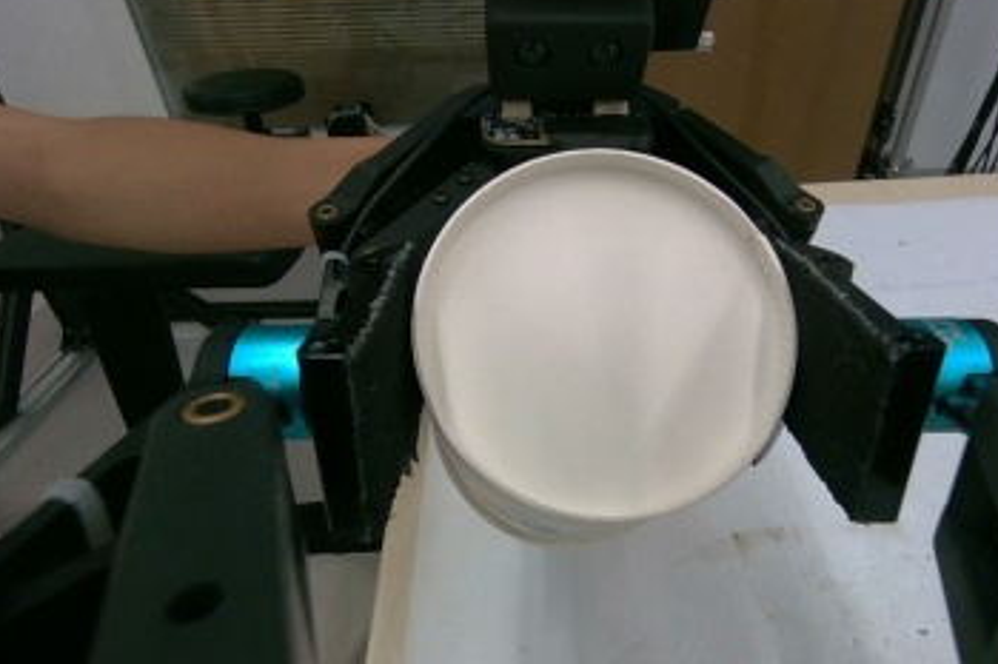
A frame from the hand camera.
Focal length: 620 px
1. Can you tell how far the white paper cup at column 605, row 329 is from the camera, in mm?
~92 mm.
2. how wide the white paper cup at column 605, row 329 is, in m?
~0.056 m.
